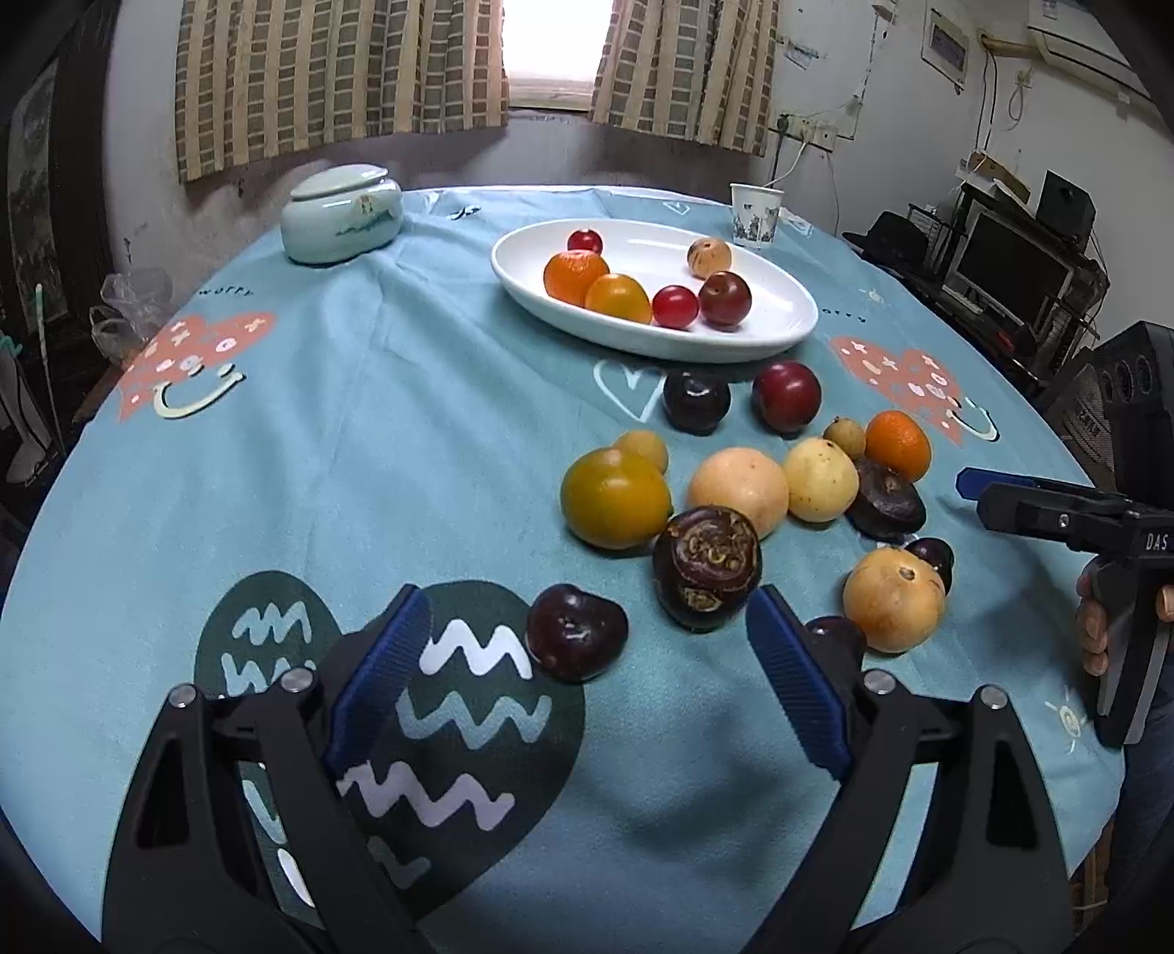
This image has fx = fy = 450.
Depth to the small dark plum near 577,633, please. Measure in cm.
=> Close to 12.8 centimetres.
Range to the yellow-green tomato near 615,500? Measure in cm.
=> I'd say 15.4 centimetres.
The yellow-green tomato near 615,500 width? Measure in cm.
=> 3.9 centimetres wide.
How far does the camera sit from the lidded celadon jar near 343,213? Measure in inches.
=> The depth is 13.0 inches.
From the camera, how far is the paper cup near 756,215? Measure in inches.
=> About 18.7 inches from the camera.
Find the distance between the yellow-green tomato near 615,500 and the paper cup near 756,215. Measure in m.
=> It's about 0.501 metres.
